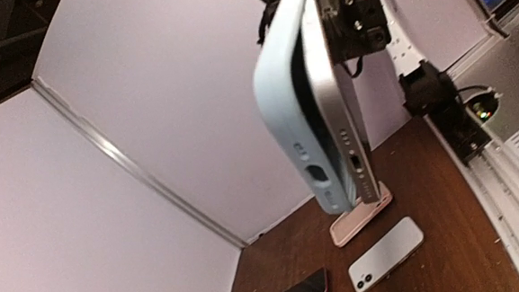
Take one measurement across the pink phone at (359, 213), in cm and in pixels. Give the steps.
Physical span ≈ 15.5 cm
Opposite edges: (332, 239), (387, 188)
Span in pixels = sqrt((387 - 332)^2 + (239 - 188)^2) = 75 px
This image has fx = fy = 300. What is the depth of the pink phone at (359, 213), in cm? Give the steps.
Depth = focal length * physical span / span in pixels = 300 * 15.5 / 75 = 62.0 cm
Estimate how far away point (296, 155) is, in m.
0.098
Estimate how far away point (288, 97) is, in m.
0.082
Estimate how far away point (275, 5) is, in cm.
22.5
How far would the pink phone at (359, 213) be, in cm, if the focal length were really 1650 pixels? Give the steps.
Depth = focal length * physical span / span in pixels = 1650 * 15.5 / 75 = 341.0 cm
